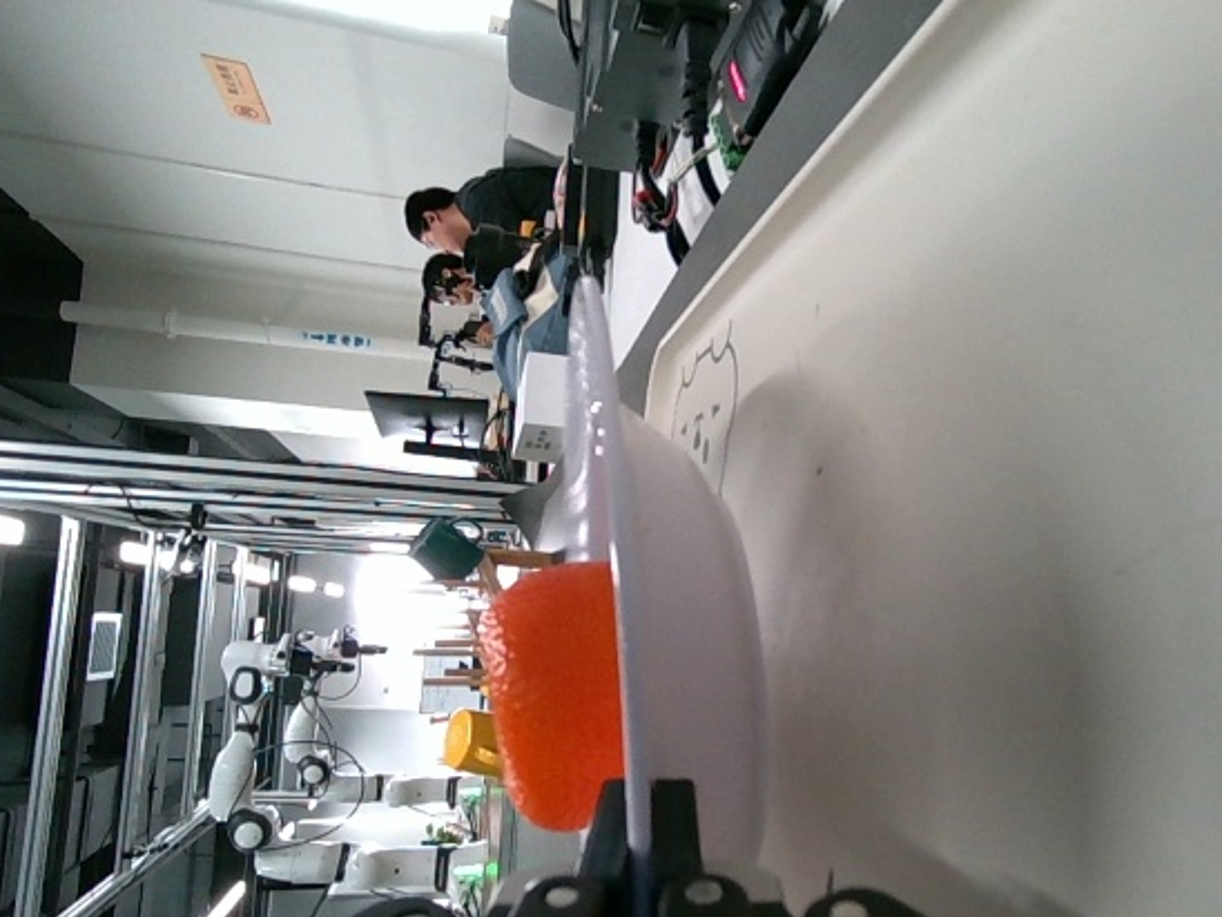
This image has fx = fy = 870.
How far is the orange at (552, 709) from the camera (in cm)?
20.3
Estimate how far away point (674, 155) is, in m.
0.452
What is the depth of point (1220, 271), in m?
0.108
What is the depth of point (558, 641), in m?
0.197
